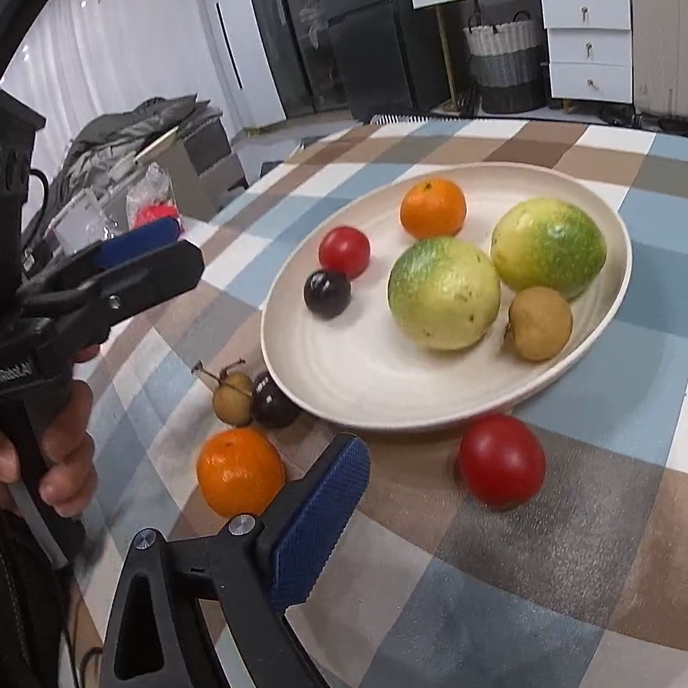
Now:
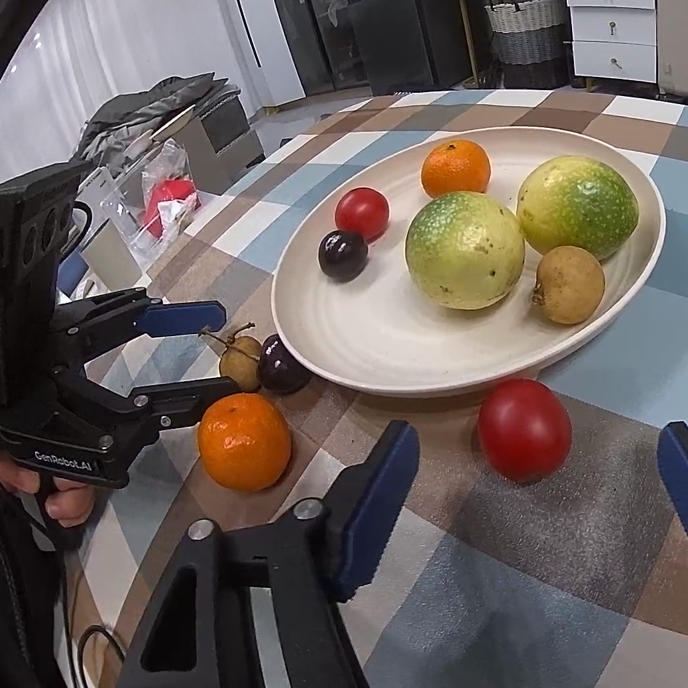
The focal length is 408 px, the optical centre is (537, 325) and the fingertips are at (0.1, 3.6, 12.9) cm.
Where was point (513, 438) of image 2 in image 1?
[490, 468]
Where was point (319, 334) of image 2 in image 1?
[307, 370]
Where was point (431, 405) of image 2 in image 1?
[415, 438]
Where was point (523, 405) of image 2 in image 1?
[500, 438]
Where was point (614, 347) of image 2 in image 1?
[584, 381]
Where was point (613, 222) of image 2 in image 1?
[581, 262]
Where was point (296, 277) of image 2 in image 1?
[283, 313]
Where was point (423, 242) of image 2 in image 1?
[406, 289]
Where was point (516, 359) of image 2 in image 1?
[492, 395]
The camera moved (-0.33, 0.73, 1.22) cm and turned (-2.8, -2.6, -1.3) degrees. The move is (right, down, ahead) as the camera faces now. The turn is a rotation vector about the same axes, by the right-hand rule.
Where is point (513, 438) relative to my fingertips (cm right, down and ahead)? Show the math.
Match in image 1: (490, 468)
Lens distortion: small
With the camera's turn undone = (490, 468) rotated by (2.8, 2.6, 1.3) degrees = (506, 445)
Disparity in x = 506 − 513 = -7 px, too small to triangulate
Estimated depth ≈ 12.5 cm
Right of the camera ≈ -0.8 cm
Down from the camera ≈ 3.6 cm
Offset = (right, down, depth) − fingertips = (-0.8, 3.6, 12.5) − (0.1, 3.6, 12.9) = (-0.9, 0.0, -0.4) cm
Would the fingertips close on that exact spot? yes
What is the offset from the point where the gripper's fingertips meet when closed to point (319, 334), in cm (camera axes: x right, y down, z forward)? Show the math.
Match in image 1: (307, 370)
Lens distortion: too large to triangulate
Estimated depth ≈ 18.5 cm
Right of the camera ≈ -11.0 cm
Down from the camera ≈ 0.4 cm
Offset = (right, down, depth) − fingertips = (-11.0, 0.4, 18.5) − (0.1, 3.6, 12.9) = (-11.1, -3.2, 5.6) cm
Would the fingertips close on that exact spot? no
